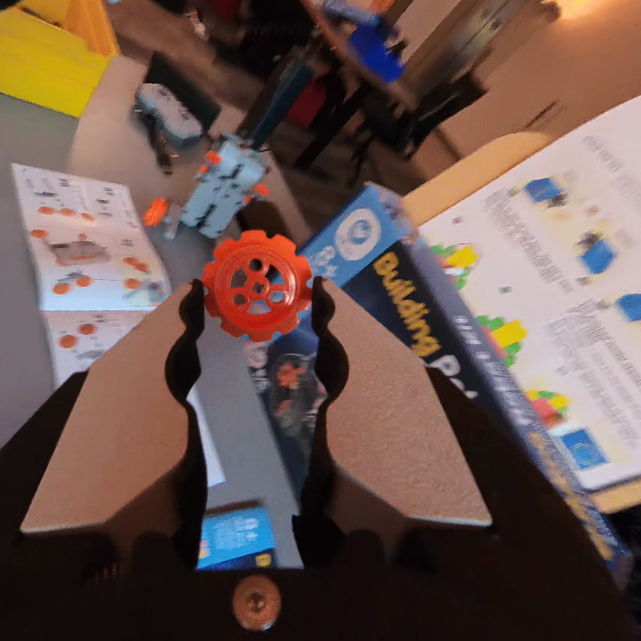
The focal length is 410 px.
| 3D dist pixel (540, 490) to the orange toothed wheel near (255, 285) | 10.3cm. |
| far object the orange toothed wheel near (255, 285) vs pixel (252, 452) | Pixel (252, 452). |
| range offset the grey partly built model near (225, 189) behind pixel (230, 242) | 34.9cm. |
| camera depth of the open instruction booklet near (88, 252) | 37.5cm. |
